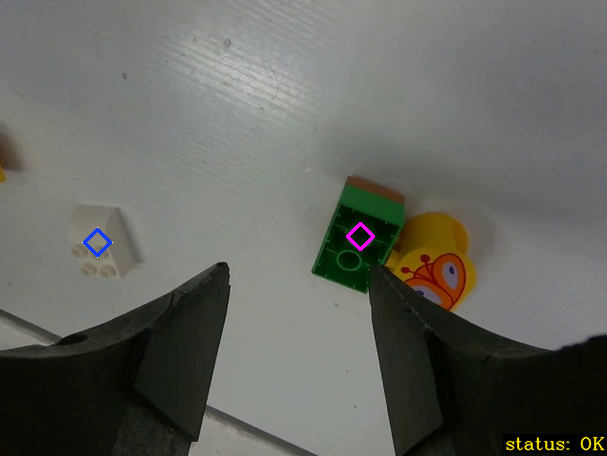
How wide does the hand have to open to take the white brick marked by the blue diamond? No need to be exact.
Something like 0.04m.
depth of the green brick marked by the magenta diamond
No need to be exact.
About 0.19m from the camera.
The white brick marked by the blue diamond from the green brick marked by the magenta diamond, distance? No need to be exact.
Best guess: 0.18m.
